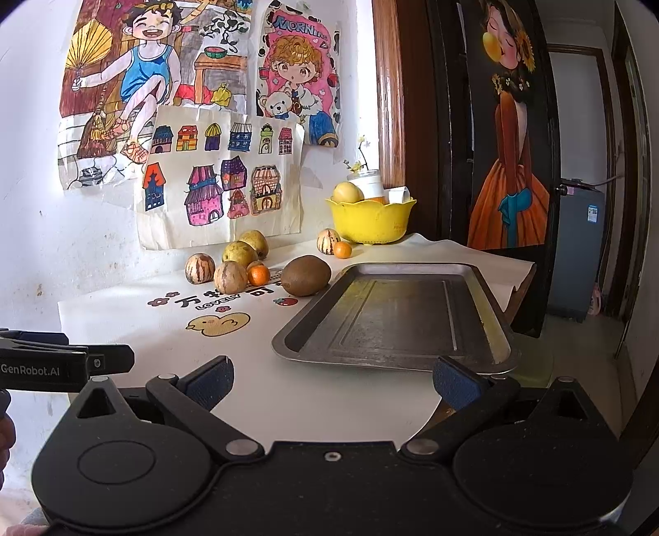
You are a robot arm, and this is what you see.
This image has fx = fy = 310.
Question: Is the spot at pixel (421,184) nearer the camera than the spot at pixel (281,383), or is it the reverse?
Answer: the spot at pixel (281,383)

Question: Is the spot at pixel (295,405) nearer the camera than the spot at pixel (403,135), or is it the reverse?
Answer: the spot at pixel (295,405)

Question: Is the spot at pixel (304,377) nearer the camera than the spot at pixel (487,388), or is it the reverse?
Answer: the spot at pixel (487,388)

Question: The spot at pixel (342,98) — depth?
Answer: about 70.4 cm

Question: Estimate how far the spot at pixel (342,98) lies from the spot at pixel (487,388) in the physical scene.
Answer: about 81.0 cm

